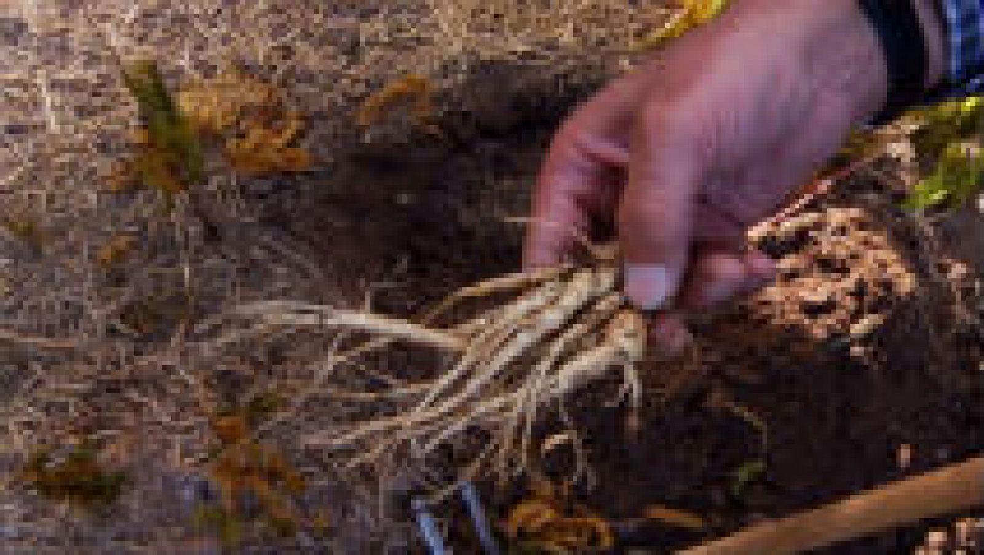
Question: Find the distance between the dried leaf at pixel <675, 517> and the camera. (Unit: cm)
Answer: 61.7 centimeters

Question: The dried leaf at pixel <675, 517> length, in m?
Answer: 0.024 meters

